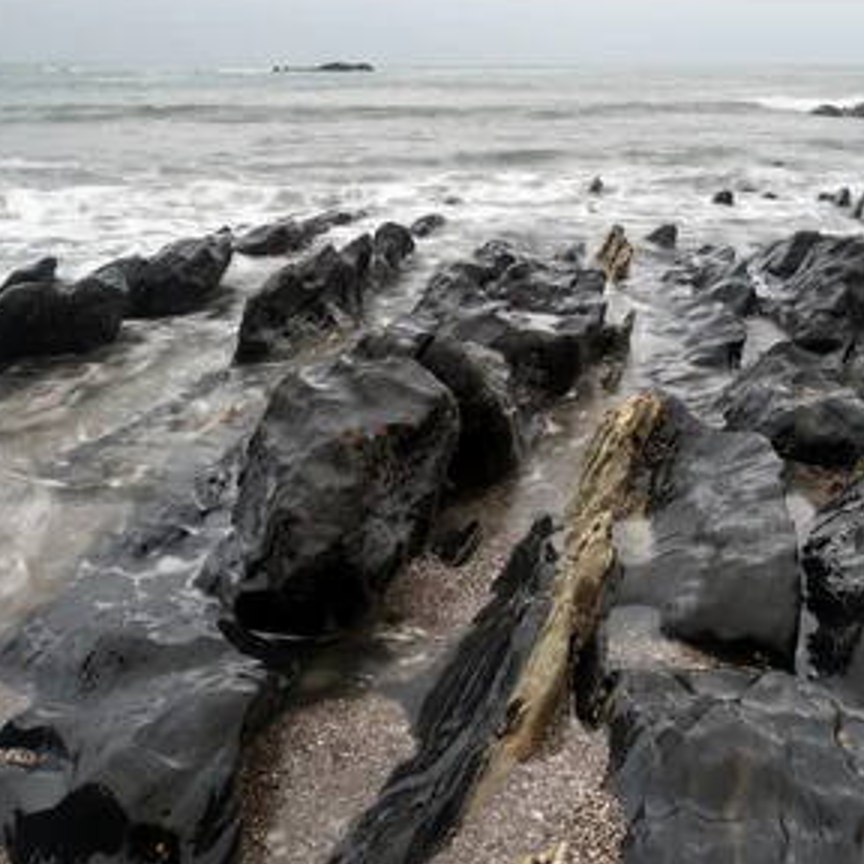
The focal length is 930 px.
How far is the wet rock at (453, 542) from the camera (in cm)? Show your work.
Edge pixels: (431, 552), (482, 529)
True span ≈ 33.3 cm
Span in pixels = √((482 − 431)² + (552 − 529)²) = 56 px
Distance from the camera = focal length × true span ÷ span in pixels = 930 × 33.3 ÷ 56 = 553.0 cm
